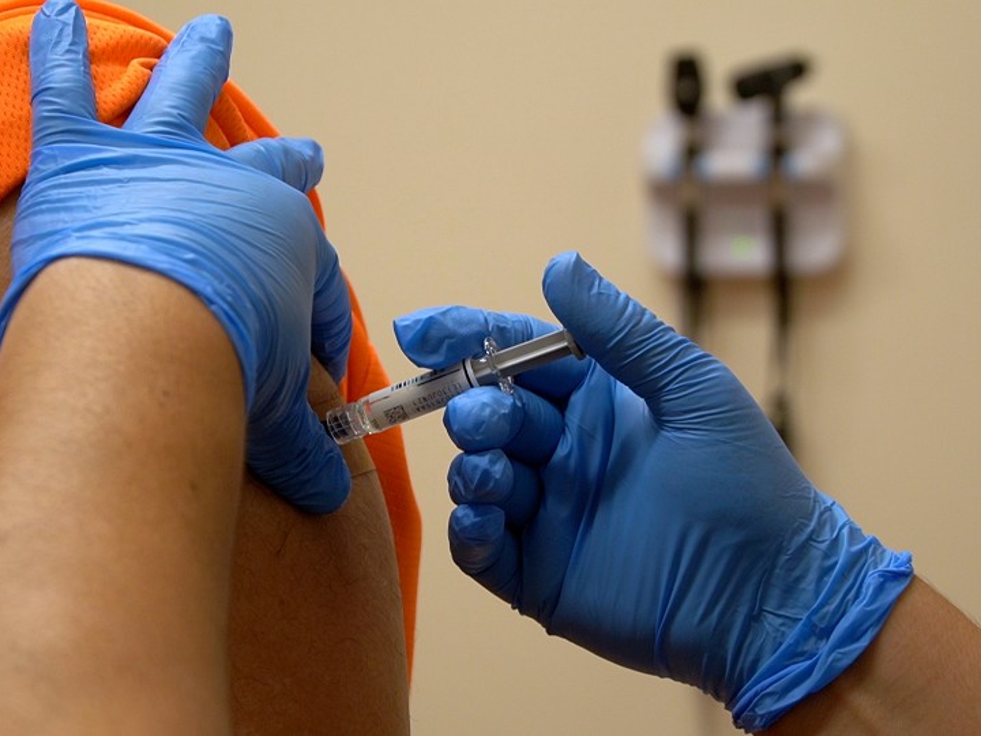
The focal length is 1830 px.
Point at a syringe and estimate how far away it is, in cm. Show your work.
Pixel: (444, 385)
Opposite edges: (324, 428), (572, 338)
Span in the image = √((572 - 324)² + (428 - 338)²) = 264 px
Real span ≈ 9.5 cm
Depth = focal length × real span / span in the image = 1830 × 9.5 / 264 = 65.9 cm
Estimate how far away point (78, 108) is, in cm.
60.4
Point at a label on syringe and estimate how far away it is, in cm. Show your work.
Pixel: (416, 395)
Opposite edges: (367, 416), (469, 375)
Span in the image = √((469 - 367)² + (416 - 375)²) = 110 px
Real span ≈ 4.0 cm
Depth = focal length × real span / span in the image = 1830 × 4.0 / 110 = 66.5 cm
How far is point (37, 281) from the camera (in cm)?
54.5
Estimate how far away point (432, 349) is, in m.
0.67
